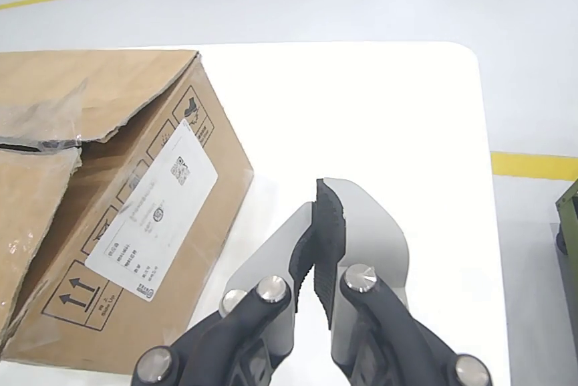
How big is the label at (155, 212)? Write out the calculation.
Physical size ≈ 12.9 cm
Edge pixels: (116, 283), (197, 138)
Size in the image = √((197 - 116)² + (283 - 138)²) = 166 px
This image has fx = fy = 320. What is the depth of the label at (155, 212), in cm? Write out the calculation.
Depth = focal length · physical size / size in the image = 320 · 12.9 / 166 = 24.9 cm
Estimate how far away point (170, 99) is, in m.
0.235
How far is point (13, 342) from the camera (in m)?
0.153
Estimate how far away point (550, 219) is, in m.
0.957
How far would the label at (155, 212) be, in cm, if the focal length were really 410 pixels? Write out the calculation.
Depth = focal length · physical size / size in the image = 410 · 12.9 / 166 = 31.9 cm
